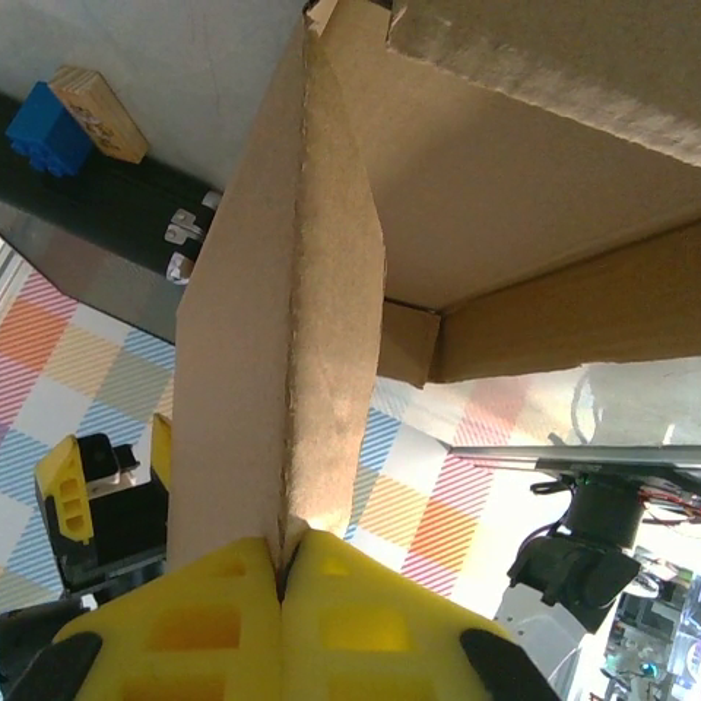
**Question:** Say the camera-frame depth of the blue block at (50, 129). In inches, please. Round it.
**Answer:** 13 inches

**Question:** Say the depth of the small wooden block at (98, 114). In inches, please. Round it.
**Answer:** 12 inches

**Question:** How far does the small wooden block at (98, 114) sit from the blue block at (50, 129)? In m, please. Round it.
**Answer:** 0.03 meters

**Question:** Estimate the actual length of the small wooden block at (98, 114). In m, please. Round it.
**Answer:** 0.06 meters

